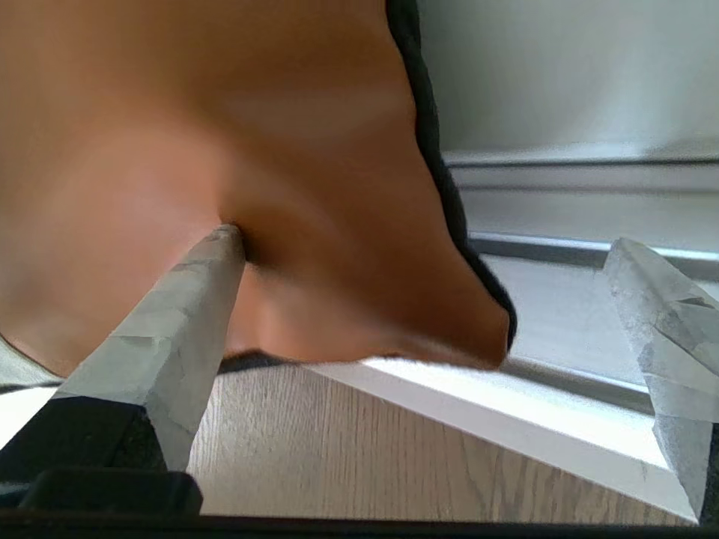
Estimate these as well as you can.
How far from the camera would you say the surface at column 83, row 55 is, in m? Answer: Estimated at 0.140 m.
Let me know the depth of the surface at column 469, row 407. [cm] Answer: That's 18.3 cm.
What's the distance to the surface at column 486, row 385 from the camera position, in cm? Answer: 17.4 cm, roughly.
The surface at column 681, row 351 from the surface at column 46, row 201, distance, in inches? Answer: They're about 7.6 in apart.
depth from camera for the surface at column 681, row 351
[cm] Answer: Somewhere near 8.2 cm.
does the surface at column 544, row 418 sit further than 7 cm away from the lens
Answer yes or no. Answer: Yes.
